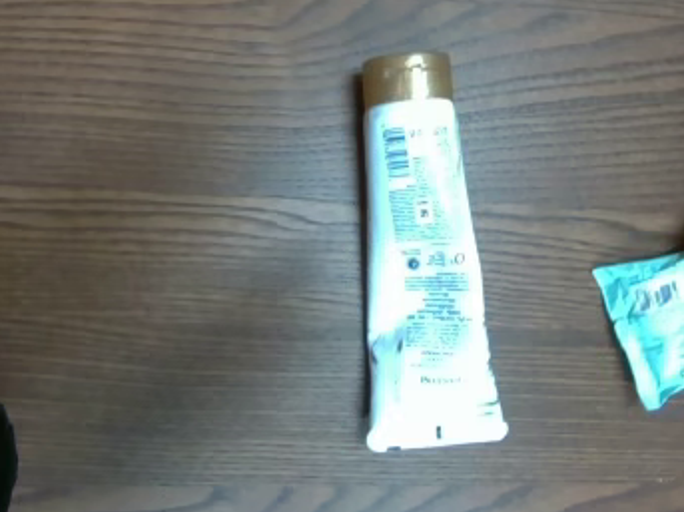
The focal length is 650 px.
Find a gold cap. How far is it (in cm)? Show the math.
Pixel: (409, 76)
Opposite edges: (363, 83), (449, 73)
Size in the image = sqrt((449 - 363)**2 + (83 - 73)**2) = 87 px
Actual size ~ 4.5 cm
Distance from the camera = focal length * actual size / size in the image = 650 * 4.5 / 87 = 33.6 cm
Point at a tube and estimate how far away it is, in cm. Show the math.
Pixel: (435, 403)
Opposite edges: (402, 54), (438, 445)
Size in the image = sqrt((438 - 402)**2 + (445 - 54)**2) = 393 px
Actual size ~ 20.8 cm
Distance from the camera = focal length * actual size / size in the image = 650 * 20.8 / 393 = 34.4 cm
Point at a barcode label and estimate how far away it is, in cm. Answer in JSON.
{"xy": [395, 138], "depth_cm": 33.0}
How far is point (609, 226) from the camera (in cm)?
38.8
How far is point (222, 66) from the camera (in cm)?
36.3
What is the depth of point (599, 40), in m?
0.39
